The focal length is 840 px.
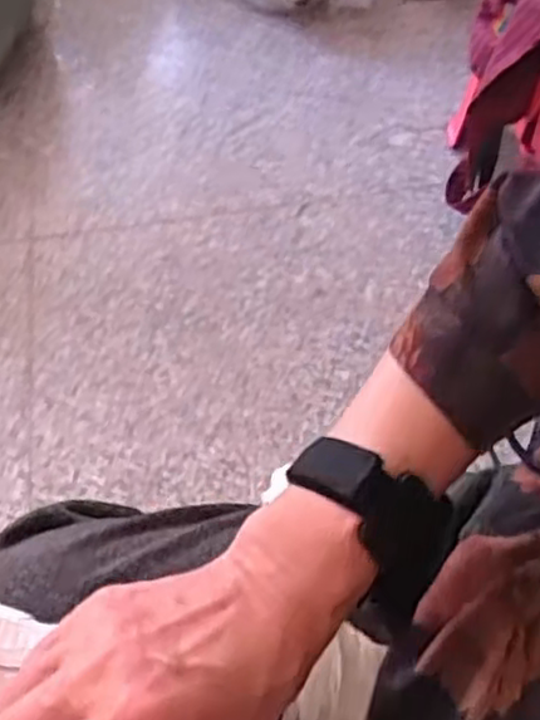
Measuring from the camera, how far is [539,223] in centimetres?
35.1

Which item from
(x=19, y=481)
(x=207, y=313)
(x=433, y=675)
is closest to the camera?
(x=433, y=675)

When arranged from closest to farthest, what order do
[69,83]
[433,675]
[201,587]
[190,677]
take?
[190,677], [201,587], [433,675], [69,83]

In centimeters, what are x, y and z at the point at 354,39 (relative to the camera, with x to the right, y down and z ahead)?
(13.6, -51.3, 129.8)

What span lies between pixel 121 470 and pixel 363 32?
806 mm

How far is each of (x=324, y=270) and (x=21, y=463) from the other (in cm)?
43.3

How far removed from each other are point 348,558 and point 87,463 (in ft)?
2.153

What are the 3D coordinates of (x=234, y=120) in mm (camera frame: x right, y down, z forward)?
(-52, -352, 1203)

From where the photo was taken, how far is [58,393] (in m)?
1.011

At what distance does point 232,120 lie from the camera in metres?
1.204

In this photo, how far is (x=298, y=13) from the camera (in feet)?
4.314

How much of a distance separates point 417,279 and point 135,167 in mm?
443

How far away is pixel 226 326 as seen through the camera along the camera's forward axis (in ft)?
3.435

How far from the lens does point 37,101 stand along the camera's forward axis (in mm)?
1229

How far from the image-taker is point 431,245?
1.087 m

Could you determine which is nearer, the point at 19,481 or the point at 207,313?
the point at 19,481

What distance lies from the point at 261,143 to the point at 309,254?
21.0 cm

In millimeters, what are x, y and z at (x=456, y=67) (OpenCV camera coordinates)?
(290, -455, 1256)

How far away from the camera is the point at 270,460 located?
940 millimetres

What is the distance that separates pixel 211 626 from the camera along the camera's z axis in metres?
0.321

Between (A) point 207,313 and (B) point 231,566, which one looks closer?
(B) point 231,566

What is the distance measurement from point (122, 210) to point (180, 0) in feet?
1.504

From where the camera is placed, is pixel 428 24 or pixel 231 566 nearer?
pixel 231 566
